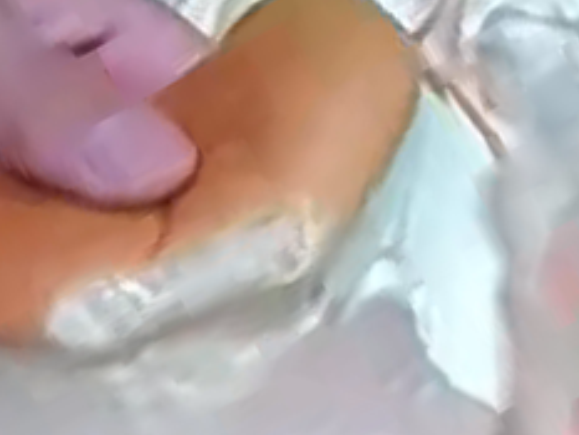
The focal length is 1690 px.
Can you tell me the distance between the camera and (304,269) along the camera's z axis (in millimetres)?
239

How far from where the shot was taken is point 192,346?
24.0 cm

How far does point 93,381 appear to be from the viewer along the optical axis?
0.241 meters

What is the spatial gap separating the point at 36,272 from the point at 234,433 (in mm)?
37

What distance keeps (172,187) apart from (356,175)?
0.089ft

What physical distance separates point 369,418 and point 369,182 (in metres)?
0.035

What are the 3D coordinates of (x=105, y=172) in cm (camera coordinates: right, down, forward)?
(-2.7, -0.7, 24.6)

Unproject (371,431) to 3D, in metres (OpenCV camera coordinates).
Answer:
(0.012, 0.031, 0.250)

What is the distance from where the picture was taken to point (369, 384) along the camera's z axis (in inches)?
9.85

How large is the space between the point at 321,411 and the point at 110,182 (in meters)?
0.045

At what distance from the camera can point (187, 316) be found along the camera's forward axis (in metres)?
0.237

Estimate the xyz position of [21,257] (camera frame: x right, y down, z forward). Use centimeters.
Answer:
(-3.9, 0.6, 24.4)

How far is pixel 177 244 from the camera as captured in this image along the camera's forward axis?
0.774 ft

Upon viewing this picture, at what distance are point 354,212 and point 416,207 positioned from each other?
0.019 metres

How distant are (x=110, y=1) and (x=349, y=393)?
3.99 inches

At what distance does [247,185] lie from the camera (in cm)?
24.1

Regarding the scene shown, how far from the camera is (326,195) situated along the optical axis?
0.244 meters

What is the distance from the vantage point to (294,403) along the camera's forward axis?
246mm
